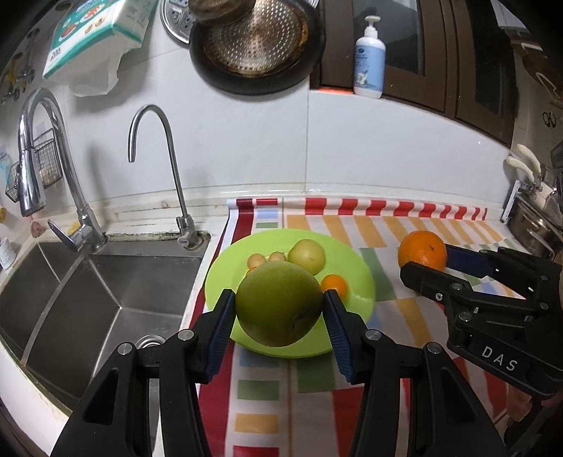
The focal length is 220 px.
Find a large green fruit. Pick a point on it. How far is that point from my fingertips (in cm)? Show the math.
Where the fingertips would meet: at (278, 295), depth ≈ 13.1 cm
Large green fruit: at (278, 302), depth ≈ 9.8 cm
Forward = object depth − fingertip depth = 9.8 − 13.1 = -3.3 cm
Right of the fingertips ≈ 0.0 cm
Down from the fingertips ≈ -0.5 cm
Total distance = √(forward² + right² + down²) = √((-3.3)² + 0.0² + (-0.5)²) = 3.3 cm
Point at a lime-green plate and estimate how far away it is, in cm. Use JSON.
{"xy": [227, 272], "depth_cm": 28.9}
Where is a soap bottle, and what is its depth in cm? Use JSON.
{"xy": [364, 83], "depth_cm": 30.8}
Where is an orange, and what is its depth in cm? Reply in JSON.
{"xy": [421, 246], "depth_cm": 12.8}
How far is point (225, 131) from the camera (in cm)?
35.9
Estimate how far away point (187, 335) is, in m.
0.07
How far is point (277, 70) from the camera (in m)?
0.26
